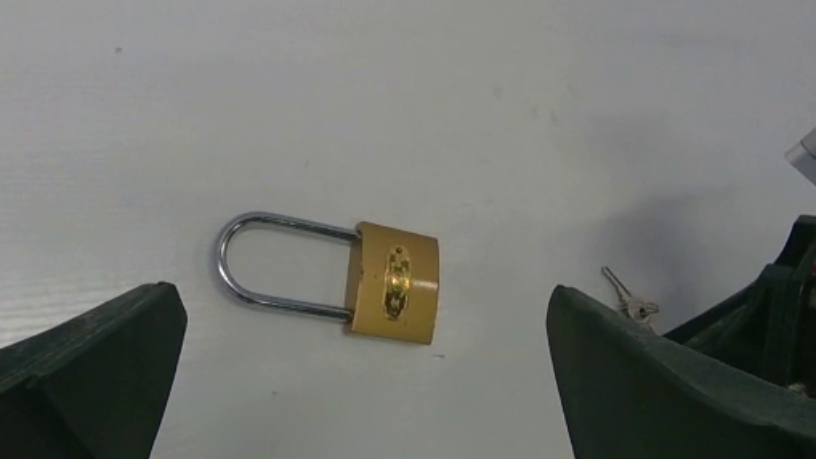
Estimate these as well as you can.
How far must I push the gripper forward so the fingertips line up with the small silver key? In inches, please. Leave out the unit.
5.3
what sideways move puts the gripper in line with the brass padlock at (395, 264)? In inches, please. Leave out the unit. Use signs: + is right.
0.4
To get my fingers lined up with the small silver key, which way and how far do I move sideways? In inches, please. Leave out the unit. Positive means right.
6.5
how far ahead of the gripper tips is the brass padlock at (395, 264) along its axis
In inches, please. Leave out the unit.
4.0
